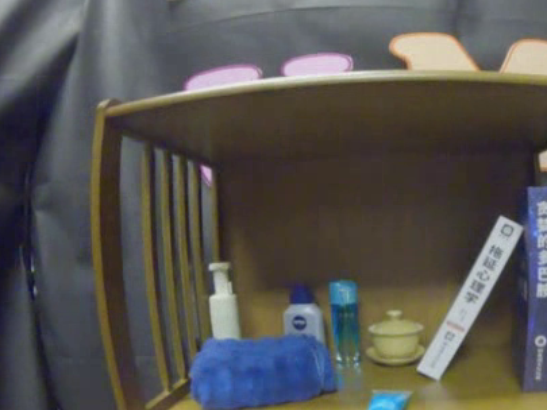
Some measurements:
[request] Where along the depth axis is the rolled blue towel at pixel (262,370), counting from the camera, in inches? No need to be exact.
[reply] 19 inches or so.
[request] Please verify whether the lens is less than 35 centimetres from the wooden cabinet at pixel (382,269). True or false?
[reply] false
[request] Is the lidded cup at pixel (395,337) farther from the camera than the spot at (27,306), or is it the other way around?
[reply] The spot at (27,306) is the farther one.
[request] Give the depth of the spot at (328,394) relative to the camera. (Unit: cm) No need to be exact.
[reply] Roughly 49 centimetres.
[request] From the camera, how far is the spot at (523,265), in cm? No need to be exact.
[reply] About 47 centimetres from the camera.
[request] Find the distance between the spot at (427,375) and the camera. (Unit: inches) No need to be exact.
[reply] Roughly 20 inches.
